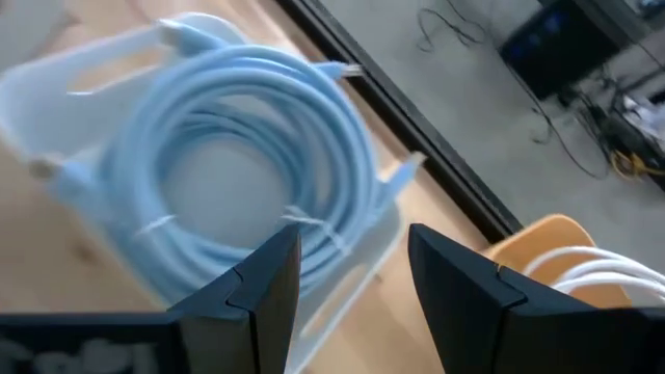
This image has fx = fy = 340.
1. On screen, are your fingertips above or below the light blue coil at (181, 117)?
below
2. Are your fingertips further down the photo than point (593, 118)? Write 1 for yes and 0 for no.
1
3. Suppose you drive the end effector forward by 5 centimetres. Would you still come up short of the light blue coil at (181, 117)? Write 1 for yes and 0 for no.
1
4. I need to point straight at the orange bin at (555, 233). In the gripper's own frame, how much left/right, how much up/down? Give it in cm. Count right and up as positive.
18.2, -8.4
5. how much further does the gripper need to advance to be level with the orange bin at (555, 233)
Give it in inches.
6.3
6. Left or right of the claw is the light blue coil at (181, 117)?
left
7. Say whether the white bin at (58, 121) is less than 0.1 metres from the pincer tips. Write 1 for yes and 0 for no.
0
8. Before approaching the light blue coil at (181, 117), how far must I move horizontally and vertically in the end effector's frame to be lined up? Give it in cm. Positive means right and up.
-8.8, 2.7
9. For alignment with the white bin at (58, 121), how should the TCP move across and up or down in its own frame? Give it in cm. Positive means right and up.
-15.6, 2.5
